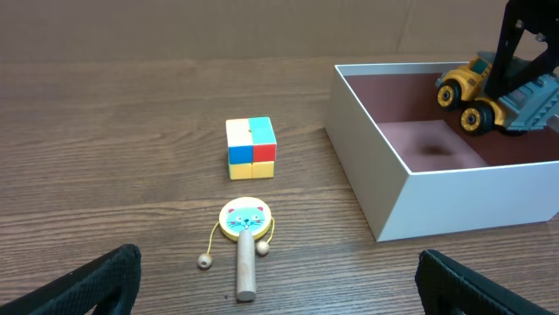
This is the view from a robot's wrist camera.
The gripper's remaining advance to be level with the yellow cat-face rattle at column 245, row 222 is 5.6 inches.
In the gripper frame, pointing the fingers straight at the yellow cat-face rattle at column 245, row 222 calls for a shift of 1.2 inches to the left and 3.9 inches down.
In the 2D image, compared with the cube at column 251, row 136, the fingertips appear lower.
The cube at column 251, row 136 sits 11.7 inches from the camera.
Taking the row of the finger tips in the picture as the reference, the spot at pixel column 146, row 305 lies below it.
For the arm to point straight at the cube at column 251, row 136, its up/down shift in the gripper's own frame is 1.5 inches down.
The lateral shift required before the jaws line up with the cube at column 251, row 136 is 1.2 inches to the left.
